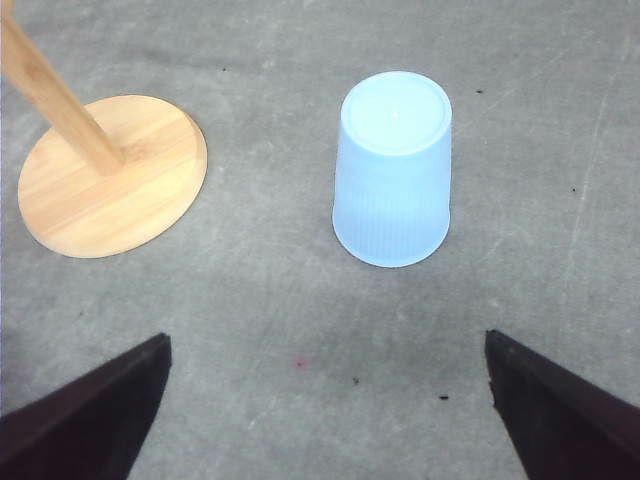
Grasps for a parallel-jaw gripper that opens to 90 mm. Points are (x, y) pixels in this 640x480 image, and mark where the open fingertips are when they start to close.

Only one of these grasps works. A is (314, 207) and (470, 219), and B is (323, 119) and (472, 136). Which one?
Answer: B

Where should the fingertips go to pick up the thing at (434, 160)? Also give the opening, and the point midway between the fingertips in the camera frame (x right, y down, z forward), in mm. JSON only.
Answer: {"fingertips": [[321, 157], [468, 163]], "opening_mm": 83, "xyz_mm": [37, -44, 257]}

